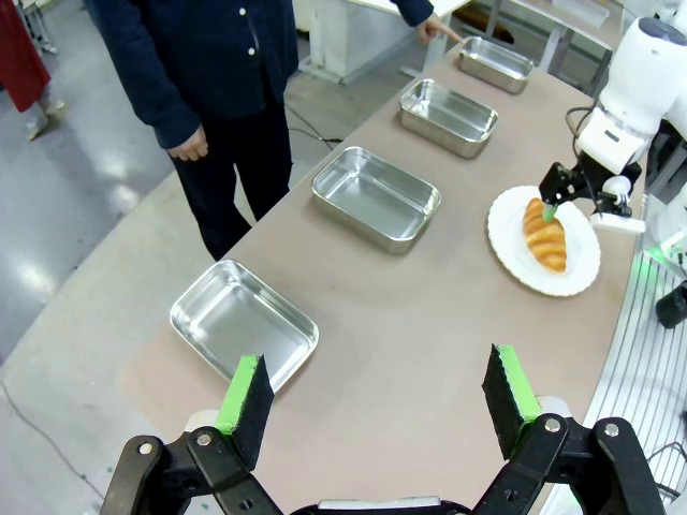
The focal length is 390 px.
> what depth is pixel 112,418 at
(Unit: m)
1.273
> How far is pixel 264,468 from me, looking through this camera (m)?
0.442
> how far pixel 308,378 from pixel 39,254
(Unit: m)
1.936
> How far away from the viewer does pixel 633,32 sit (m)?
0.280
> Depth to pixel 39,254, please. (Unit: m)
1.621
